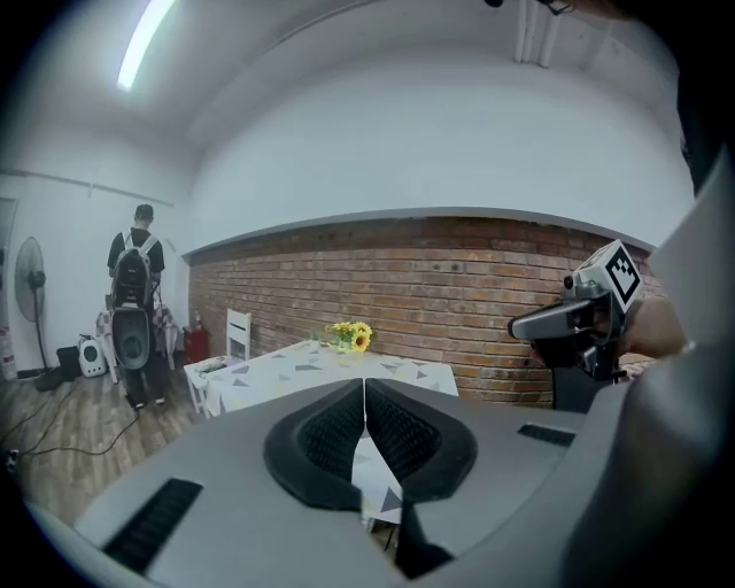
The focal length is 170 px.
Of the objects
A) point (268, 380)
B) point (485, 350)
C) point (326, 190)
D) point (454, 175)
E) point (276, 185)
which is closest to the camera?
point (268, 380)

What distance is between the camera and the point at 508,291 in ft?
2.11

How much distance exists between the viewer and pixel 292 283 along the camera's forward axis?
1060mm

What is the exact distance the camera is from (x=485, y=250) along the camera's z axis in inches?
26.77

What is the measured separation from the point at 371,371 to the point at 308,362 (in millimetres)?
274

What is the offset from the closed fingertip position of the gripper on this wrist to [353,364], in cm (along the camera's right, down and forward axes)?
(-5.7, 25.0, 60.6)

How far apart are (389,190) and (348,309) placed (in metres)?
0.62

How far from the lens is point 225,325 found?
1.38 m

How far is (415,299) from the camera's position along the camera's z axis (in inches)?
31.26

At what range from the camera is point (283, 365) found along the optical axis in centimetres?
63.9

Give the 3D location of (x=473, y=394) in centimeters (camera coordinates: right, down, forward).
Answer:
(52.4, 48.0, 68.1)

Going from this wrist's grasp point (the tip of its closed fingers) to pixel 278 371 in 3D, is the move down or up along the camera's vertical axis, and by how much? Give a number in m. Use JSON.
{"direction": "down", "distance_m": 0.237}

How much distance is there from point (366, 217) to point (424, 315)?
54.0 centimetres

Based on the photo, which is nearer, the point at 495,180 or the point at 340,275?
the point at 495,180

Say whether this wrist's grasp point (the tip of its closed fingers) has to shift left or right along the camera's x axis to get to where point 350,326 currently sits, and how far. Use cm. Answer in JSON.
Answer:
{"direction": "left", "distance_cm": 7.1}

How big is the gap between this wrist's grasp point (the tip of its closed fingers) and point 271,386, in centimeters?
53.8

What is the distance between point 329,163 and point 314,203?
253 mm

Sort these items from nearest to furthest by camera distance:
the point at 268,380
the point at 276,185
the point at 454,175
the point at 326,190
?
1. the point at 268,380
2. the point at 454,175
3. the point at 326,190
4. the point at 276,185

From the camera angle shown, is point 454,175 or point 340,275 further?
point 340,275

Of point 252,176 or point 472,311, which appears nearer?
point 472,311

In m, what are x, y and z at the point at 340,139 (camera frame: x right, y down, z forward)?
(-0.136, -0.889, 0.788)

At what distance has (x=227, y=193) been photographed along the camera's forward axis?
119.6 centimetres

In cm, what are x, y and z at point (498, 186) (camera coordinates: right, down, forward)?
(55.0, -44.3, 53.2)

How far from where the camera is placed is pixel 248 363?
60.6cm

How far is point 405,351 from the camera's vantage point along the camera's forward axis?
80.3 cm

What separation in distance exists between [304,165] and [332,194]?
1.118 feet

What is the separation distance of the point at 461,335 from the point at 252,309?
141.1 cm
